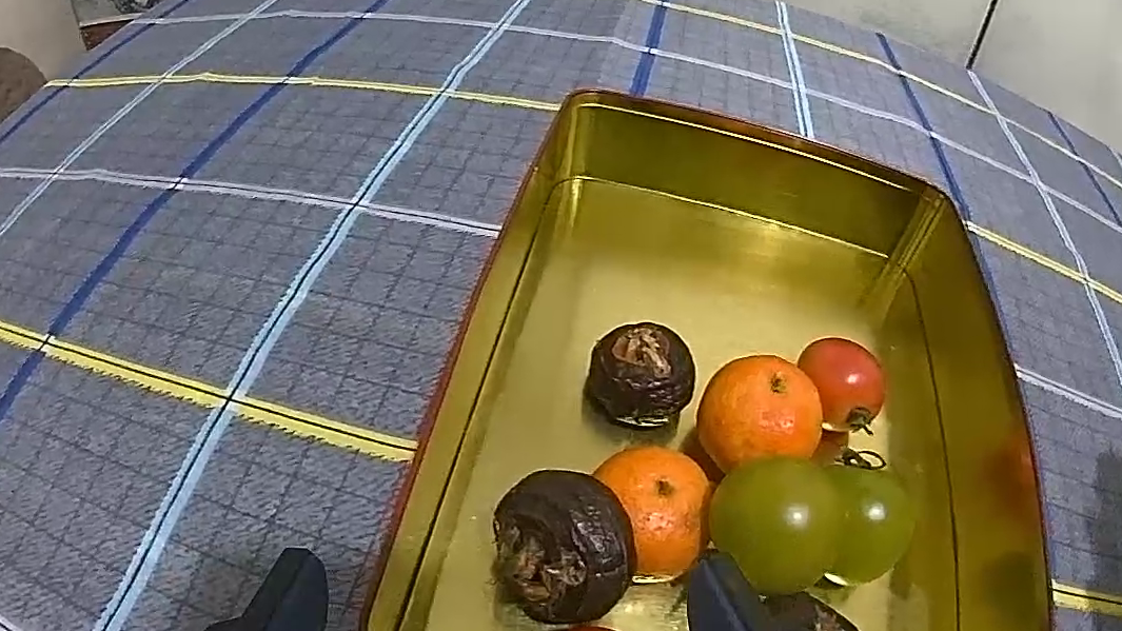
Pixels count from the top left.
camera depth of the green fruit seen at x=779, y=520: 14.4cm.
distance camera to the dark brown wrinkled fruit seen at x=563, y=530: 14.7cm.
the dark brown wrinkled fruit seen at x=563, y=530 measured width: 3.3cm.
